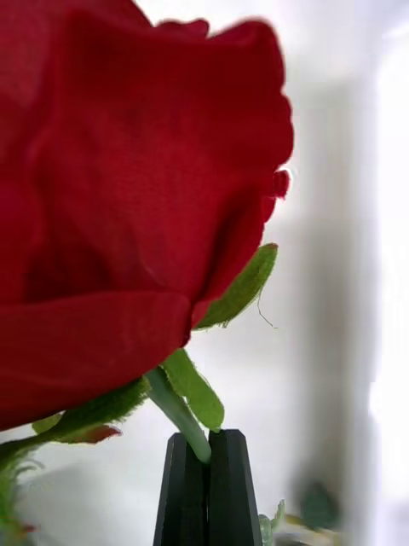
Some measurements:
Input: The point at (149, 440) vs the point at (283, 270): is the first one farther from the camera?
Output: Yes
Input: The point at (287, 228) vs the point at (29, 506): is the first one farther from the camera?
Output: No
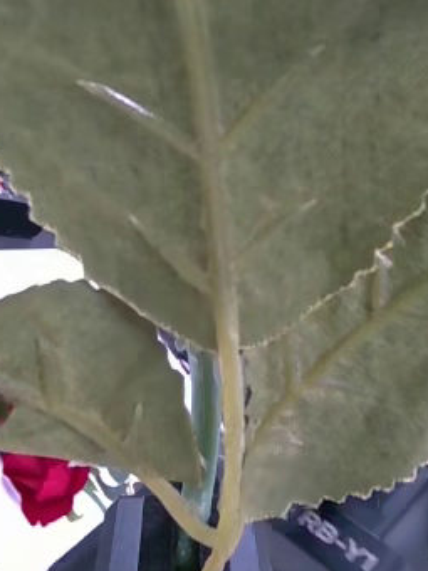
Input: The point at (88, 499) vs the point at (12, 234): is the first one farther from the camera?
Output: No
